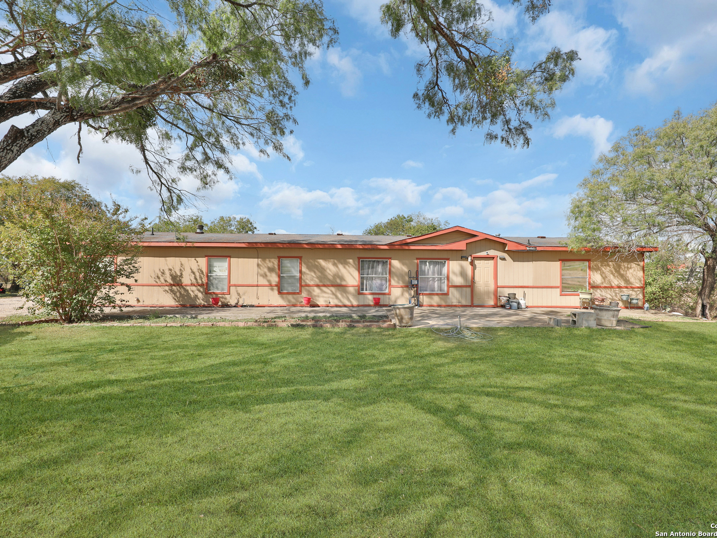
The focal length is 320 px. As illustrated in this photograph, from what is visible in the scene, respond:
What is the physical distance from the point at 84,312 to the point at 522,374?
1118 centimetres

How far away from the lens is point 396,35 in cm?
564

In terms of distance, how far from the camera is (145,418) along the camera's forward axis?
10.9 feet

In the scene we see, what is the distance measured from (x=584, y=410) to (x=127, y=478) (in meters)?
4.52

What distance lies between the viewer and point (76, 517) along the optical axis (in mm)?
2009

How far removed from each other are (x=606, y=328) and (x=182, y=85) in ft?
39.6

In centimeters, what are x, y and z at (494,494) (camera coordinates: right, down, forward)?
(96, 160, 224)

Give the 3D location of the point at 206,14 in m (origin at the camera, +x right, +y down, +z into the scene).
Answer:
(-2.55, -4.26, 5.31)

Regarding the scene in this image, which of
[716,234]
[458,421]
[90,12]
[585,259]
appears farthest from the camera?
[585,259]

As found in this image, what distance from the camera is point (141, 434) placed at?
3.01 m

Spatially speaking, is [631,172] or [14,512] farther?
[631,172]

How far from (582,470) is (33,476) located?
14.0ft

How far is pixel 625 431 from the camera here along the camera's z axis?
315 centimetres

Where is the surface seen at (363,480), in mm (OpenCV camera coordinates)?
(39, 1586, 2362)

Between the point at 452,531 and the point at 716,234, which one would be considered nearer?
the point at 452,531

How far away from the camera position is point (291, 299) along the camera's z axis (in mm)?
13184

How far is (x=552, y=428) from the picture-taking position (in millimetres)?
3187

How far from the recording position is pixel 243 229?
4189 cm

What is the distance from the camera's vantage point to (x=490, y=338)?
735 centimetres

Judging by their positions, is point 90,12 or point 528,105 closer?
point 90,12

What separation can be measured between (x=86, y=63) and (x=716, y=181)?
1681 centimetres

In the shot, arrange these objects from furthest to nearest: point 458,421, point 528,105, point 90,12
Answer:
point 528,105, point 90,12, point 458,421

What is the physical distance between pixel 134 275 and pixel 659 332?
57.8 ft
